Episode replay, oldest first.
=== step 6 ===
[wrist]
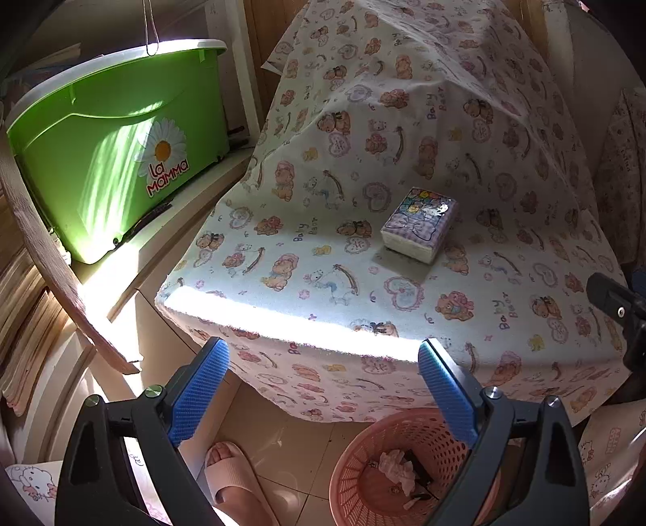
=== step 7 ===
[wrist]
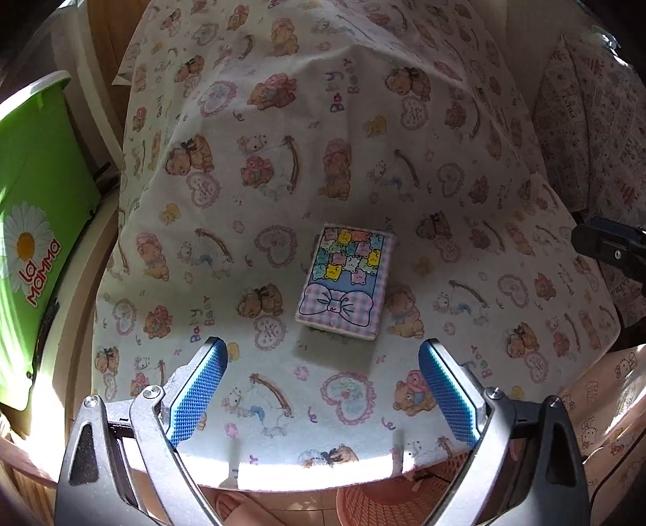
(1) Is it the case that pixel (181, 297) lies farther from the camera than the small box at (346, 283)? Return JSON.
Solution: {"estimate": true}
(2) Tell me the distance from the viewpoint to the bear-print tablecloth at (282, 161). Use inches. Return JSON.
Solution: {"estimate_in": 6}
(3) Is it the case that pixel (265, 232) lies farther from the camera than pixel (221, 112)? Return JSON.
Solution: {"estimate": true}
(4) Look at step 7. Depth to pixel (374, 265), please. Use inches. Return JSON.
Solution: {"estimate_in": 6}
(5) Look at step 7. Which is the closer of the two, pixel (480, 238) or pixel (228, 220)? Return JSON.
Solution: {"estimate": "pixel (228, 220)"}
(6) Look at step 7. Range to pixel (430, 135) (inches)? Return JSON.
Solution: {"estimate_in": 7}
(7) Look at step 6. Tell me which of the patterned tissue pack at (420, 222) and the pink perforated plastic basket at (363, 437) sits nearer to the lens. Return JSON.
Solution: {"estimate": "patterned tissue pack"}
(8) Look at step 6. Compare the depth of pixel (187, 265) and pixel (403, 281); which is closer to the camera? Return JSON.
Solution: {"estimate": "pixel (403, 281)"}
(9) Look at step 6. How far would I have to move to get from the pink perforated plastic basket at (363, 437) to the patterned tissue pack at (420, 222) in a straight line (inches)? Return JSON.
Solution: {"estimate_in": 11}
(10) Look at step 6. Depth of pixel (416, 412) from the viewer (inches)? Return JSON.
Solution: {"estimate_in": 12}
